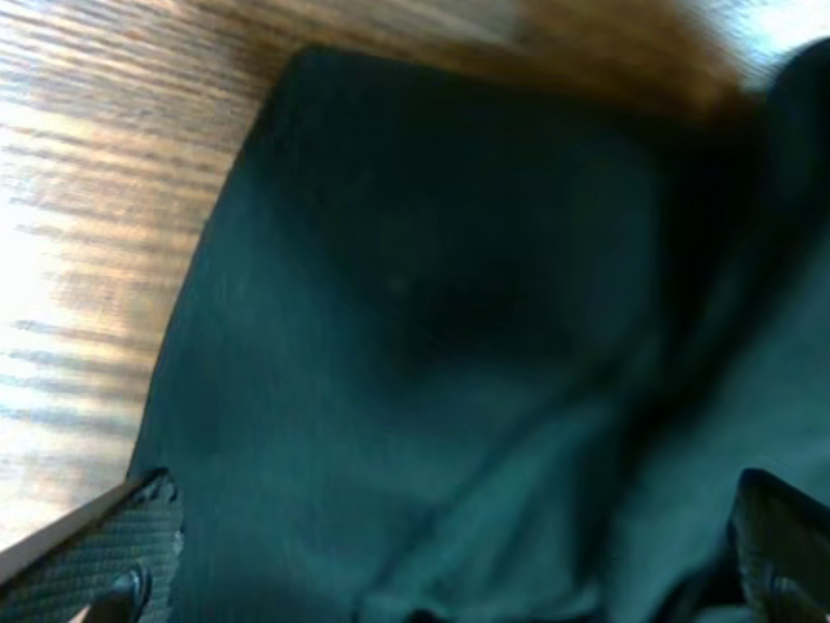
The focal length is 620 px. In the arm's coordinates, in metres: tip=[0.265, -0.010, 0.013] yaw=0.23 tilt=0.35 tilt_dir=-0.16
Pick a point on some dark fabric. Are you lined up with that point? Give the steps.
Dark fabric: at (547, 307)
Going straight down, the gripper lands at: (421, 408)
Error right in the picture ≈ 0.022 m
Error up in the picture ≈ 0.019 m
Picture right, in the arm's axes = (cos(yaw), sin(yaw)) = (cos(0.23), sin(0.23)) = (0.974, 0.228)
Picture up, in the arm's axes = (-sin(yaw), cos(yaw)) = (-0.228, 0.974)
Move = error right · picture right + error up · picture up = 0.022 · (0.974, 0.228) + 0.019 · (-0.228, 0.974) = (0.017, 0.024) m
Goal = tip + move = (0.265, -0.010) + (0.017, 0.024) = (0.282, 0.014) m
Length of the move = √(0.017² + 0.024²) = 0.029 m
Lined up (within 0.02 m)? 0.029 ≥ 0.02, so no
